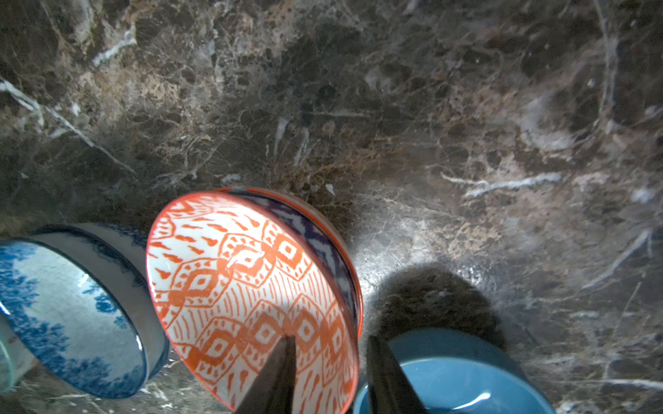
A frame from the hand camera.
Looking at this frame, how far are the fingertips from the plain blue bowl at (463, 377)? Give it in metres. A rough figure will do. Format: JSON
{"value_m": 0.14}
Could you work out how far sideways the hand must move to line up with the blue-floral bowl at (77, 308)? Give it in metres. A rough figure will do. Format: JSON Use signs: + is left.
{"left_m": 0.20}
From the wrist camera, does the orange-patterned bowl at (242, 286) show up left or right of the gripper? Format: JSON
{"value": "left"}
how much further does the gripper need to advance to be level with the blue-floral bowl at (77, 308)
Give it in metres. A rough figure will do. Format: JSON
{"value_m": 0.07}
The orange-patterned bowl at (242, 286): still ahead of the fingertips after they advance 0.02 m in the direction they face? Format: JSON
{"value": true}
